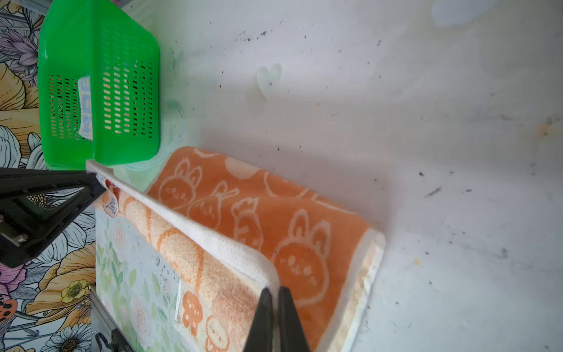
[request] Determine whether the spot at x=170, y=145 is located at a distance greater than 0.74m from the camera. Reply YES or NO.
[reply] NO
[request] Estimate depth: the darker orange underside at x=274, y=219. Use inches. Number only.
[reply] 7
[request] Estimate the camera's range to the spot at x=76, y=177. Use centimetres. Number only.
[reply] 18
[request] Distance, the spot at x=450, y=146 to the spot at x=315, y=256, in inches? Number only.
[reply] 5
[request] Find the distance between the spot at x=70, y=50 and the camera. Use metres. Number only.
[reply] 0.42
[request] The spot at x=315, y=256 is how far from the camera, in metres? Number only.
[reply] 0.14
